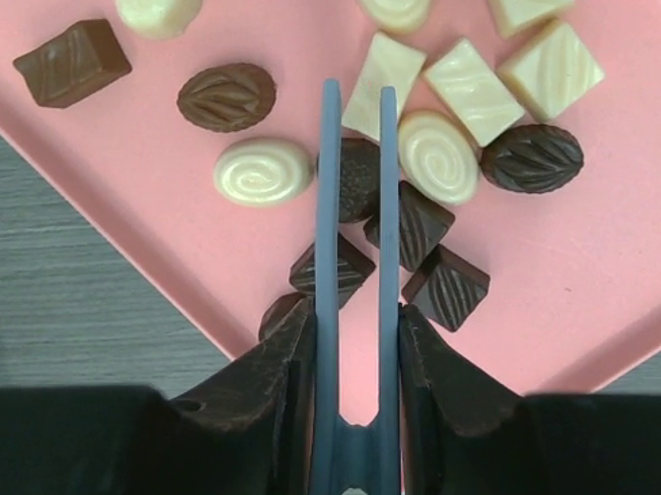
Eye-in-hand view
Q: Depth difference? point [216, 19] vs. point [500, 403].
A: 12.2 cm
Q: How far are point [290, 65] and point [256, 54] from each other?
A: 1.3 cm
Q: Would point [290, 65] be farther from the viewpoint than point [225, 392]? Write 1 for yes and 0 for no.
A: 1
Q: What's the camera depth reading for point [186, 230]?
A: 22.5 cm
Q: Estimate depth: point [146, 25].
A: 18.8 cm
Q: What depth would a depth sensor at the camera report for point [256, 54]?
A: 19.9 cm
